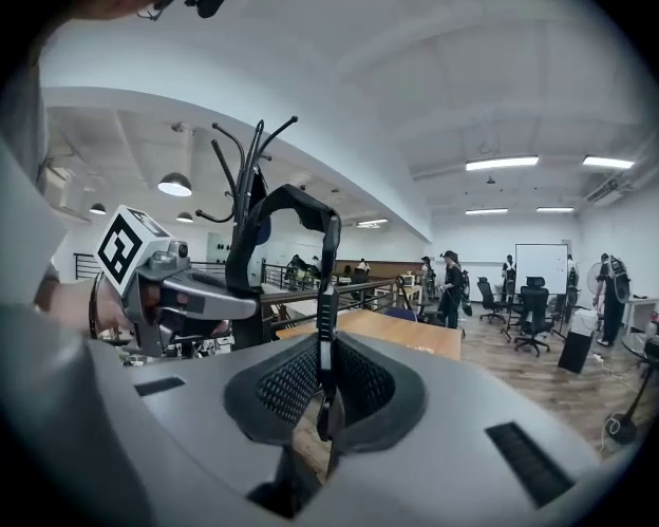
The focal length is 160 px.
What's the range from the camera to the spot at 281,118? 94.1 centimeters, roughly.
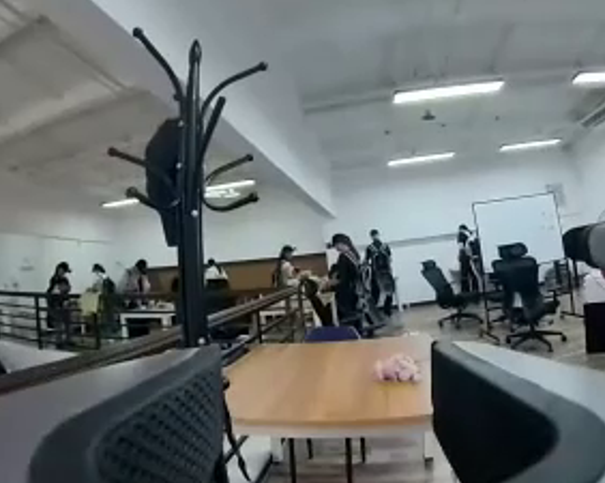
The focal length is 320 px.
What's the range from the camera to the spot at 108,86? 321.9 centimeters, roughly.
